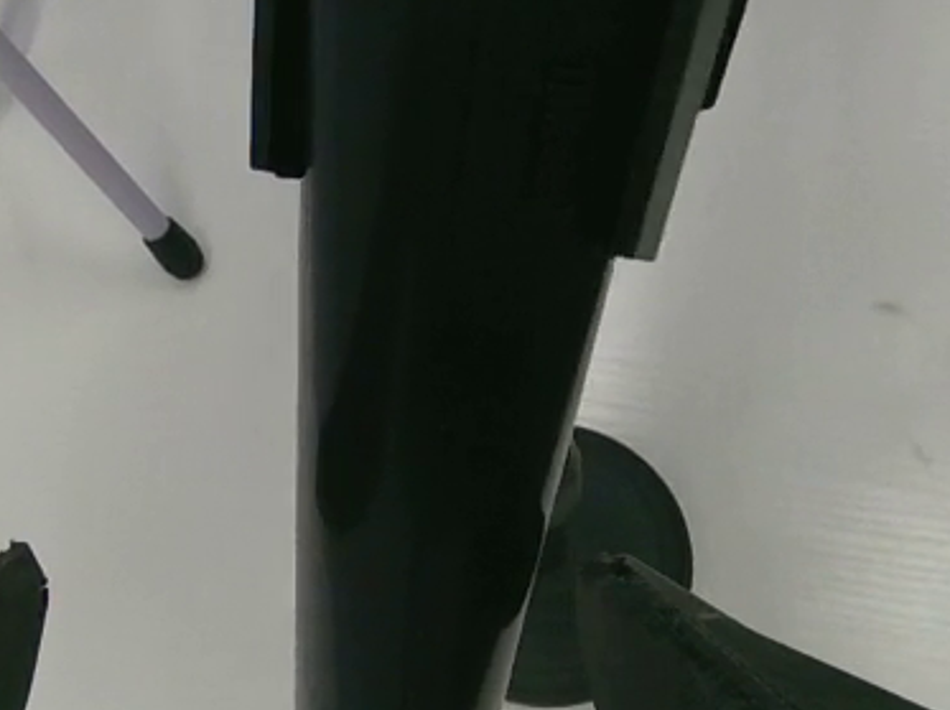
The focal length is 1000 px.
### the black microphone @ (497, 13) less than 0.18 metres from the end effector fingertips
A. No B. Yes
B

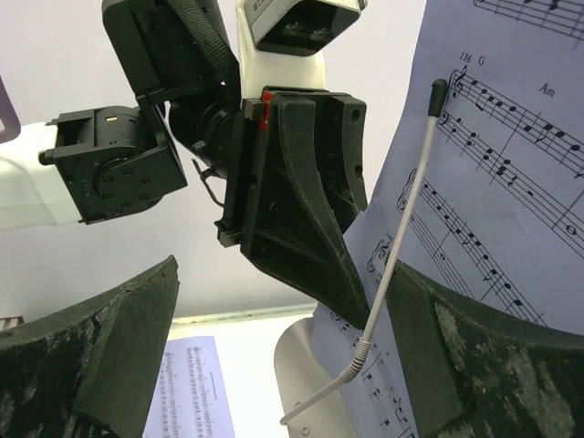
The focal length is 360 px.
### the sheet-music page @ (495, 233) less than 0.036 metres from the end effector fingertips
A. No B. Yes
A

